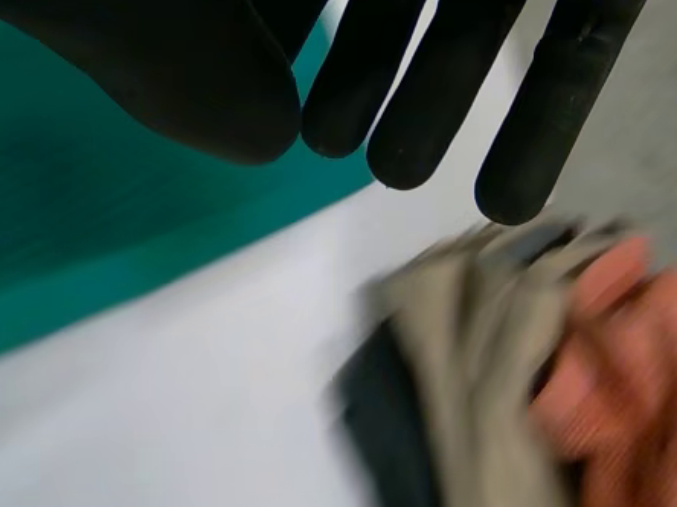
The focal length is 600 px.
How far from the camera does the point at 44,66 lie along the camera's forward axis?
7.88 inches

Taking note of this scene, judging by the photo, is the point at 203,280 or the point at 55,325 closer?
the point at 55,325

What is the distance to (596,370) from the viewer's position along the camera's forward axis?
252 mm

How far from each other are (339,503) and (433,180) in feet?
0.73

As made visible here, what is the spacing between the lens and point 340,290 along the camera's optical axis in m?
0.32

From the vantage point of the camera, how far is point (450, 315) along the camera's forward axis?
0.28m

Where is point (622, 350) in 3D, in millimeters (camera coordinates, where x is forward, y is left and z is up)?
(246, -114, -39)

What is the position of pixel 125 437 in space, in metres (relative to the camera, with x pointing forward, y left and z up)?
(0.210, 0.073, -0.063)

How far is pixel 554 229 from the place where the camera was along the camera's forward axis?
37.6 centimetres

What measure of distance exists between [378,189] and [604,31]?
0.25 m

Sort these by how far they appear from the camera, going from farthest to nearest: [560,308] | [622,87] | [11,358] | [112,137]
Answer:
[622,87] > [560,308] > [112,137] > [11,358]

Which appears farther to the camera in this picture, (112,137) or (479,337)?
(479,337)

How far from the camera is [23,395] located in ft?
0.61

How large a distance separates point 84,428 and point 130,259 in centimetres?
5.9

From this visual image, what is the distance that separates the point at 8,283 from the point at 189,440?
9.0 centimetres

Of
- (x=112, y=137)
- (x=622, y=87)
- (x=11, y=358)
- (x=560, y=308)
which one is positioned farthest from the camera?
(x=622, y=87)

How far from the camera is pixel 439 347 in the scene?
0.28 m

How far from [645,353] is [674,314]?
7.3 centimetres

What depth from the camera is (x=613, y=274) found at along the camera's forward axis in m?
0.34

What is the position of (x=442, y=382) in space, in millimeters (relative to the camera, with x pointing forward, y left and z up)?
(272, -46, -57)

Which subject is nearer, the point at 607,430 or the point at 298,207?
the point at 607,430

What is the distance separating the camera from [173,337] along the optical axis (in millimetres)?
231

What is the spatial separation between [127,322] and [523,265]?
178 millimetres
